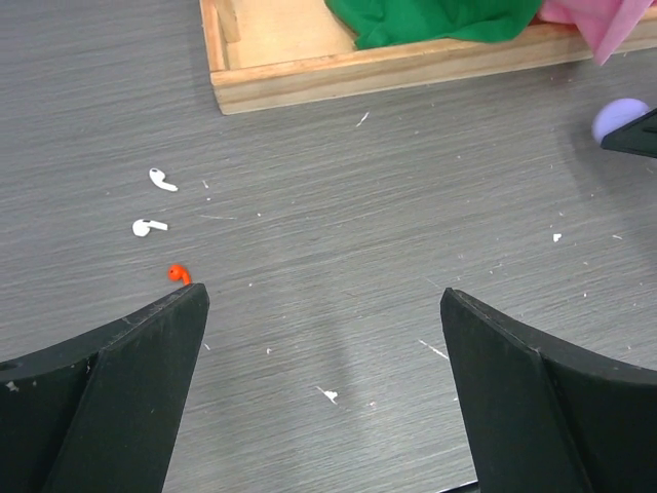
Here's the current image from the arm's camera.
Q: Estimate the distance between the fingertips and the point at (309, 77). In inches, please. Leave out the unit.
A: 12.9
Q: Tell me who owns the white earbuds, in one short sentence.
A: The photo can't show who owns them.
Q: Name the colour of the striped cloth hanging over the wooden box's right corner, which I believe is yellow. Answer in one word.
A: Pink
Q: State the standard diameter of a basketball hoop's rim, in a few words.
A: 18 inches (about 46 cm)
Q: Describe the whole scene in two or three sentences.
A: A grey wood-grain surface is seen from above, with dark gripper fingers reaching in from the bottom of the view. Two white earbuds and an orange one lie on the left, and small white scraps are scattered around. At the top is a light wooden box with green and pink cloth in it, and a purple round object sits at the right edge beside a dark pointed shape.
